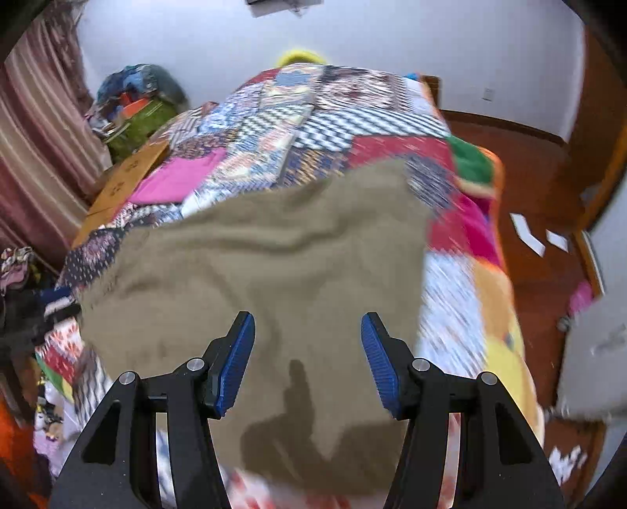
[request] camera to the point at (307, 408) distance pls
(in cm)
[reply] 14.8 cm
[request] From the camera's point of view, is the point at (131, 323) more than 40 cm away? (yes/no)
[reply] No
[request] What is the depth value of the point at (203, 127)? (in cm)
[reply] 61.1 cm
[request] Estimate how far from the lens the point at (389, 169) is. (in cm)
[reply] 25.1 cm
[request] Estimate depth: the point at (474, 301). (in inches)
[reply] 7.5 in
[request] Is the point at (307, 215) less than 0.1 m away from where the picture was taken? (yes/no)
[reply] No
